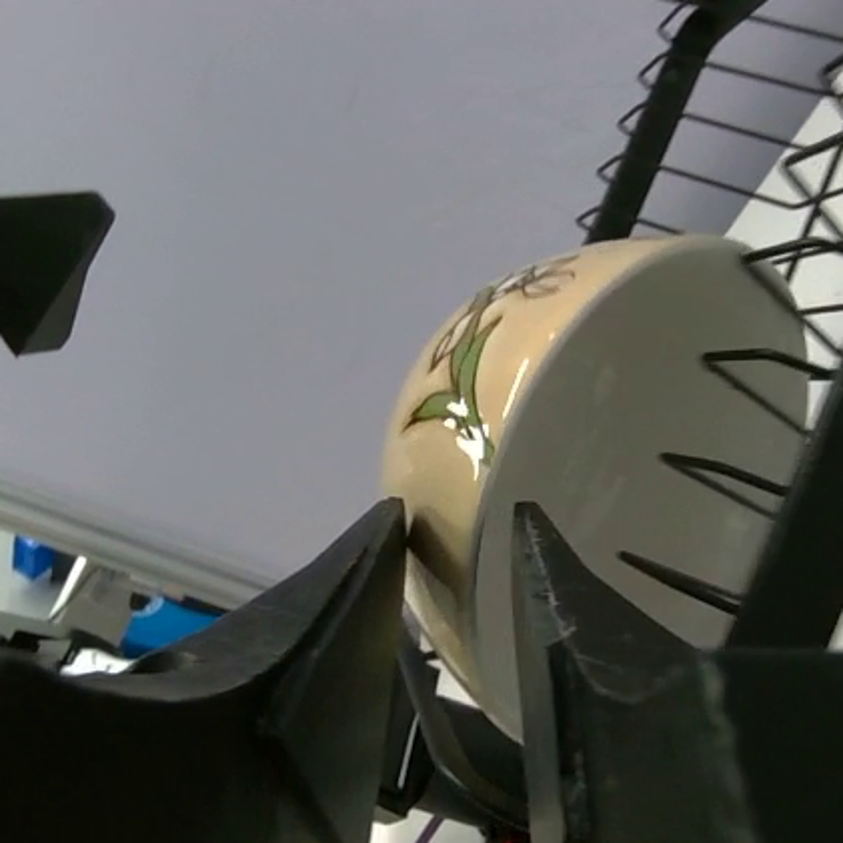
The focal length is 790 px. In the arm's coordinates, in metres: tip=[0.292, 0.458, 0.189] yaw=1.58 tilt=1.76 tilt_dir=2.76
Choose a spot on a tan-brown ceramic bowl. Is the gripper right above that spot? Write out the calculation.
Tan-brown ceramic bowl: pixel (551, 393)
Going straight down, the gripper lands at: (463, 520)
Error right in the image ≈ 0.026 m
Error up in the image ≈ 0.014 m
Image right, in the arm's axes = (cos(yaw), sin(yaw)) = (cos(1.58), sin(1.58)) = (-0.009, 1.000)
Image up, in the arm's axes = (-sin(yaw), cos(yaw)) = (-1.000, -0.009)
Move = error right × image right + error up × image up = 0.026 × (-0.009, 1.000) + 0.014 × (-1.000, -0.009) = (-0.014, 0.026) m
Goal = tip + move = (0.292, 0.458) + (-0.014, 0.026) = (0.278, 0.484) m
Length of the move = √((-0.014)² + 0.026²) = 0.030 m
Lined up (within 0.02 m)? 0.030 ≥ 0.02, so no
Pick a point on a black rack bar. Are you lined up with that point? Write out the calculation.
Black rack bar: pixel (817, 543)
Going straight down, the gripper lands at: (463, 520)
Error right in the image ≈ 0.032 m
Error up in the image ≈ -0.012 m
Image right, in the arm's axes = (cos(yaw), sin(yaw)) = (cos(1.58), sin(1.58)) = (-0.009, 1.000)
Image up, in the arm's axes = (-sin(yaw), cos(yaw)) = (-1.000, -0.009)
Move = error right × image right + error up × image up = 0.032 × (-0.009, 1.000) + (-0.012) × (-1.000, -0.009) = (0.012, 0.032) m
Goal = tip + move = (0.292, 0.458) + (0.012, 0.032) = (0.304, 0.490) m
Length of the move = √(0.012² + 0.032²) = 0.034 m
Lined up (within 0.02 m)? 0.034 ≥ 0.02, so no
